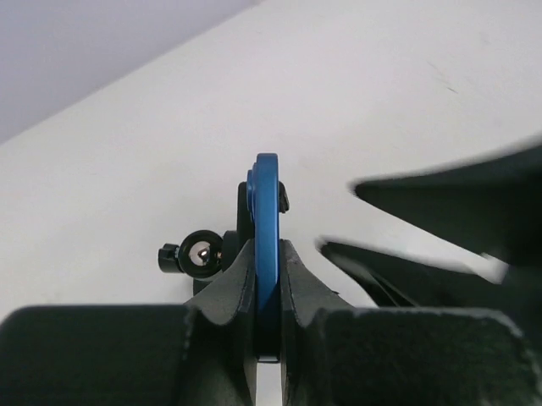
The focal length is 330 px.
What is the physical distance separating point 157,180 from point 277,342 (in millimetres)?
331

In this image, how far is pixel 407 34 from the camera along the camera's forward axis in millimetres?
444

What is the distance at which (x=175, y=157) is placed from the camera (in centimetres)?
40.1

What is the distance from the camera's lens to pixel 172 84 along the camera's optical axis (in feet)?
1.440

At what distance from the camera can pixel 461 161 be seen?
375 mm

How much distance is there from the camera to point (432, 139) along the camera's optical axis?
387 mm

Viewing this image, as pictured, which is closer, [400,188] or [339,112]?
[400,188]

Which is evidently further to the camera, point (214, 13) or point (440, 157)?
point (214, 13)

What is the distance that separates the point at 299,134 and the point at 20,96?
0.334 metres

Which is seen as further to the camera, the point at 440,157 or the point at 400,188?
the point at 440,157

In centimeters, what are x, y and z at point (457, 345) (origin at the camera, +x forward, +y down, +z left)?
(3.1, 1.3, -1.8)

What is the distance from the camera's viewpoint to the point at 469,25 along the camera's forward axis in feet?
1.449

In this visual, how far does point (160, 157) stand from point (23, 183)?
172mm

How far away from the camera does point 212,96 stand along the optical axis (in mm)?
428

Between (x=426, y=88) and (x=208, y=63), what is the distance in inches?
11.22

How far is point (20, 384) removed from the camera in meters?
0.030

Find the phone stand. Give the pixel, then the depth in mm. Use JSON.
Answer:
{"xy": [201, 254], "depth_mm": 230}

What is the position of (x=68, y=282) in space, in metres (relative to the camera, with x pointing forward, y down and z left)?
(0.356, 0.081, 0.222)
